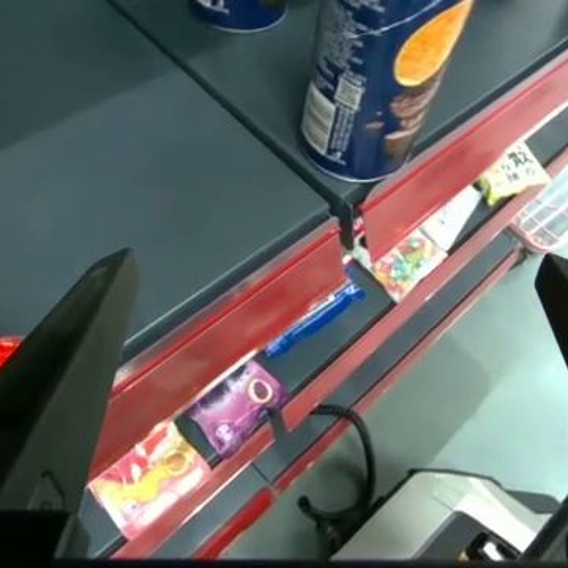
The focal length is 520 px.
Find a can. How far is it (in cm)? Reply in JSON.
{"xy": [385, 38], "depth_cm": 21.6}
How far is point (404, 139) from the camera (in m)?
0.272
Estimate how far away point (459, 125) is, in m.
0.317
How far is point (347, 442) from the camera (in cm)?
113.3
